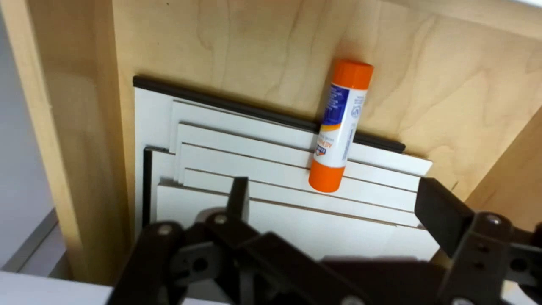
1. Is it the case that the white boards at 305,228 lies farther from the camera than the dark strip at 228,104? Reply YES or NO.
YES
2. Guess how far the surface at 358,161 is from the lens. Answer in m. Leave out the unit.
0.28
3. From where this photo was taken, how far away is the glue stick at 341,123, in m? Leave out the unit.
0.24
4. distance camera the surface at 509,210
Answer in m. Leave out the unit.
0.27
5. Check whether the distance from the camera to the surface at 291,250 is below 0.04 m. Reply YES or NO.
NO
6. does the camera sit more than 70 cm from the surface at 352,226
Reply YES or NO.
NO
